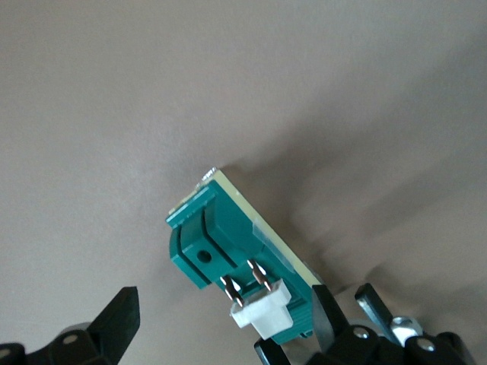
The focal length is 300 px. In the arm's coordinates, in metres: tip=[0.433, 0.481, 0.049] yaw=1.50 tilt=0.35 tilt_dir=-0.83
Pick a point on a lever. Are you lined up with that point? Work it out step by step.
Lever: at (265, 312)
Going straight down, the gripper lands at: (232, 276)
Error right in the image ≈ 0.020 m
Error up in the image ≈ -0.019 m
Image right, in the arm's axes = (cos(yaw), sin(yaw)) = (cos(1.50), sin(1.50)) = (0.071, 0.997)
Image up, in the arm's axes = (-sin(yaw), cos(yaw)) = (-0.997, 0.071)
Move = error right × image right + error up × image up = 0.020 × (0.071, 0.997) + (-0.019) × (-0.997, 0.071) = (0.020, 0.019) m
Target = tip + move = (0.433, 0.481) + (0.020, 0.019) = (0.453, 0.500) m
Distance to move = √(0.020² + 0.019²) = 0.028 m
Lined up (within 0.02 m)? 0.028 ≥ 0.02, so no
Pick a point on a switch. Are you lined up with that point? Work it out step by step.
Switch: at (228, 242)
Going straight down, the gripper lands at: (232, 276)
Error right in the image ≈ 0.000 m
Error up in the image ≈ 0.027 m
Image right, in the arm's axes = (cos(yaw), sin(yaw)) = (cos(1.50), sin(1.50)) = (0.071, 0.997)
Image up, in the arm's axes = (-sin(yaw), cos(yaw)) = (-0.997, 0.071)
Move = error right × image right + error up × image up = 0.000 × (0.071, 0.997) + 0.027 × (-0.997, 0.071) = (-0.027, 0.002) m
Target = tip + move = (0.433, 0.481) + (-0.027, 0.002) = (0.406, 0.483) m
Distance to move = √((-0.027)² + 0.002²) = 0.027 m
Lined up (within 0.02 m)? 0.027 ≥ 0.02, so no
